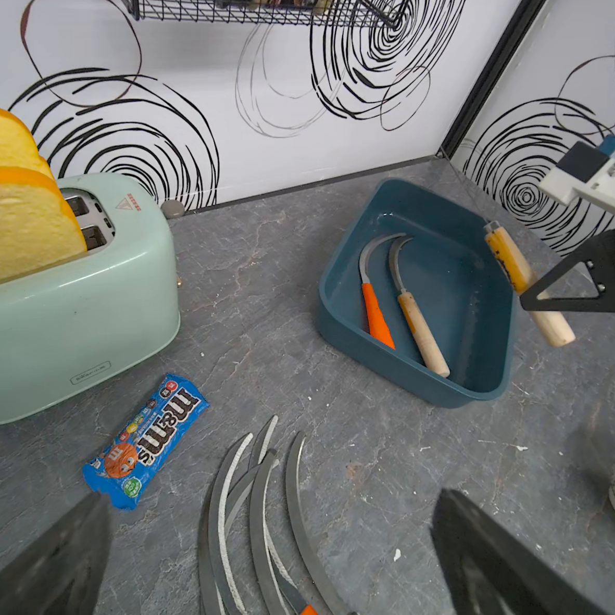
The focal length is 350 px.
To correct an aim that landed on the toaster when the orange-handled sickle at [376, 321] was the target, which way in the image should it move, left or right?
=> Right
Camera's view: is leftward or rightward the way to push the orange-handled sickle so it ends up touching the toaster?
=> Leftward
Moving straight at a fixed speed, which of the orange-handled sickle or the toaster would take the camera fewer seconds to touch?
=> The toaster
